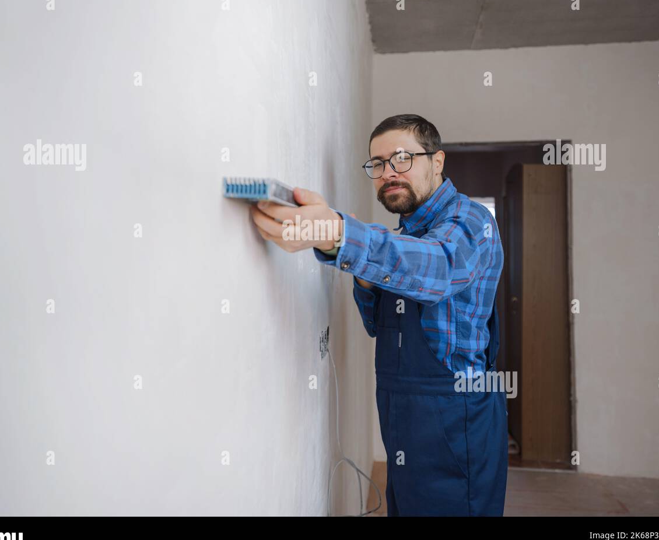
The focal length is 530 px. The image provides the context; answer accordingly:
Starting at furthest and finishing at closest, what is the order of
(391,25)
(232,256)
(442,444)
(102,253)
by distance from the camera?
(391,25)
(442,444)
(232,256)
(102,253)

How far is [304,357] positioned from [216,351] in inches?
22.7

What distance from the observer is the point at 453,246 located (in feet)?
3.55

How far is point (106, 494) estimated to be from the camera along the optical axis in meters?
0.43

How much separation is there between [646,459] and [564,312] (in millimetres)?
1019

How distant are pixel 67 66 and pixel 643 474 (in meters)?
4.02

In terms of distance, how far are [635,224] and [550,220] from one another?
1.66 ft

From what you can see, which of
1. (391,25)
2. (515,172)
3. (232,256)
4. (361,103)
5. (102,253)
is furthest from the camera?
(515,172)

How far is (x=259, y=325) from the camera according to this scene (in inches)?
31.9

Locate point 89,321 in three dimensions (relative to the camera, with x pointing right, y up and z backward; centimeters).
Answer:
(-18, -4, -40)

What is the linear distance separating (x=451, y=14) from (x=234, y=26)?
280 centimetres

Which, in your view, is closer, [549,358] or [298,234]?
[298,234]

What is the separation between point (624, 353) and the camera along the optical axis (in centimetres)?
347

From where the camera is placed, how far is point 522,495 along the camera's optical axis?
3149 mm

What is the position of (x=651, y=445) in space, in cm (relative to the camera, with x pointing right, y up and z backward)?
(204, -111, -343)

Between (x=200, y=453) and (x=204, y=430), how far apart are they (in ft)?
0.08

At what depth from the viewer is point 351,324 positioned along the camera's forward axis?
2.38 meters

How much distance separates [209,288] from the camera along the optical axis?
0.61 meters

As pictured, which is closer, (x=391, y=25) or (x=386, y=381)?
(x=386, y=381)

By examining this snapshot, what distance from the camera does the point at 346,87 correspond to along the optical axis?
2019 mm

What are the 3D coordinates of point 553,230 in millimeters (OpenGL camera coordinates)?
(1536, 271, -3664)

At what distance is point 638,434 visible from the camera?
3444mm

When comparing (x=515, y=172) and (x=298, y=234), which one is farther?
(x=515, y=172)
